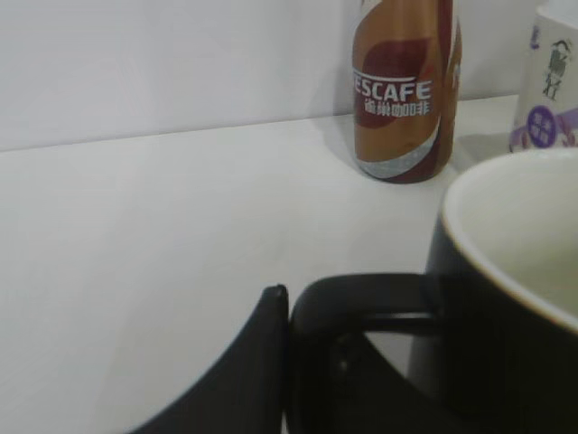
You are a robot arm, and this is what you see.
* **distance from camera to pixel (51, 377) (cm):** 17.5
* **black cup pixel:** (506, 298)
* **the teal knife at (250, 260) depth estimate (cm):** Not found
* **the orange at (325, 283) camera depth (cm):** Not in the image
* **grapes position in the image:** No grapes in view
